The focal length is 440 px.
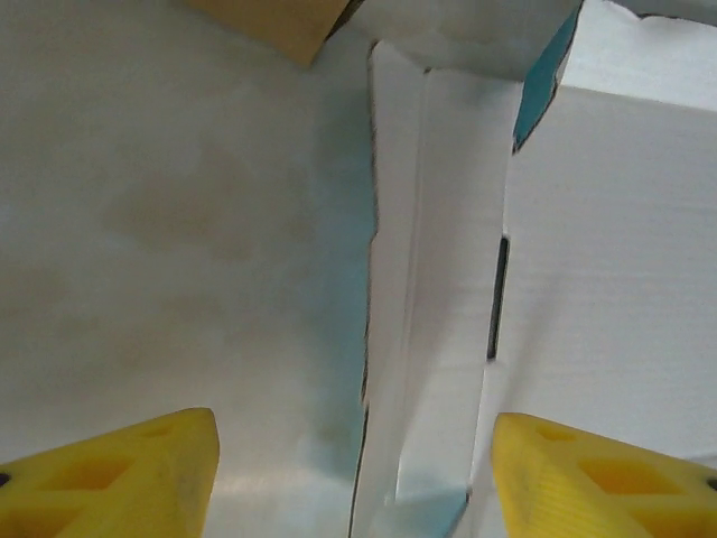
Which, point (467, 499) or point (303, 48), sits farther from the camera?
point (467, 499)

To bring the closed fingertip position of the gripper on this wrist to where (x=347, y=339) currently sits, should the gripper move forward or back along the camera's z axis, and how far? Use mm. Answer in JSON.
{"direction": "forward", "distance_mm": 33}

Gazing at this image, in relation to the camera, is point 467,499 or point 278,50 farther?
point 467,499

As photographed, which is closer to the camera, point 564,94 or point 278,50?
point 278,50

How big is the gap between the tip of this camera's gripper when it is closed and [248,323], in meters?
0.04

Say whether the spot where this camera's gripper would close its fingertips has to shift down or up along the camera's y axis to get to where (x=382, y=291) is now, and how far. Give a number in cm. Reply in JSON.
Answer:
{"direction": "up", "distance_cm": 2.9}

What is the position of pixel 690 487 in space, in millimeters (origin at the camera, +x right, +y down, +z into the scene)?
(48, 31, 62)

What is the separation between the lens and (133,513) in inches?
2.40

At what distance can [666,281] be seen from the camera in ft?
0.54

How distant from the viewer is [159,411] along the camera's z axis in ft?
0.37

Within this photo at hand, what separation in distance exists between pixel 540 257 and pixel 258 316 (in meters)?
0.09

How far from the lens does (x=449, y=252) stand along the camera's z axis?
0.13 metres

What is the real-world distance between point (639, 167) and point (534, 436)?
0.402 ft

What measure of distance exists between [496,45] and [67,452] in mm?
145

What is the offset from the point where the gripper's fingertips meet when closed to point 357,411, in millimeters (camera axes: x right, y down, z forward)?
(1, 7, 37)

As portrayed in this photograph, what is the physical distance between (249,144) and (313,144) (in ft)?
0.06

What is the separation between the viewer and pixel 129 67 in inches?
3.98

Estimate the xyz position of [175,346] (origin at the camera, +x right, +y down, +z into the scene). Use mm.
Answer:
(-45, 19, 112)

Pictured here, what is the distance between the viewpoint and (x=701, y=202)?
167mm

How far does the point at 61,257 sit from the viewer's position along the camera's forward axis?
102 mm

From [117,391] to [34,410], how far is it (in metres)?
0.02

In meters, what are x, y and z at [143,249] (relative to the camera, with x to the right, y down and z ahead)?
(-0.051, -0.006, 0.107)

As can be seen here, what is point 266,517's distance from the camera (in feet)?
0.41

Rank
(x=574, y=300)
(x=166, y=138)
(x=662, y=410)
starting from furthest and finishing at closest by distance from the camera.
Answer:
(x=662, y=410) > (x=574, y=300) > (x=166, y=138)

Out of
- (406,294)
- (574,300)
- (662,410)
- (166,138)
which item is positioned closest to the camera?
(166,138)

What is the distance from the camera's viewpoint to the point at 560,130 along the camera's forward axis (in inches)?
5.58

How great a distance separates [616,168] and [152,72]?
147 millimetres
